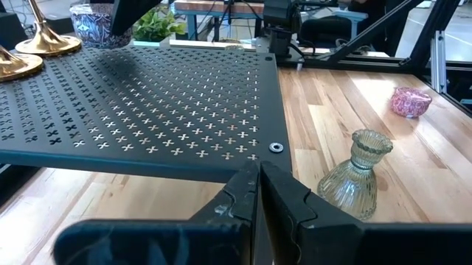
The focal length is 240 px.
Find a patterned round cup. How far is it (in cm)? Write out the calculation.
Position in the image: (410, 101)
Edge pixels: (403, 116), (416, 89)
Size in the image = √((416 - 403)² + (116 - 89)²) = 30 px
True size ≈ 5.9 cm
Distance = focal length · true size / size in the image = 240 · 5.9 / 30 = 47.2 cm
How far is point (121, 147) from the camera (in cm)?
15.3
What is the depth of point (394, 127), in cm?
43.9
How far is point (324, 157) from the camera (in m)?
0.363
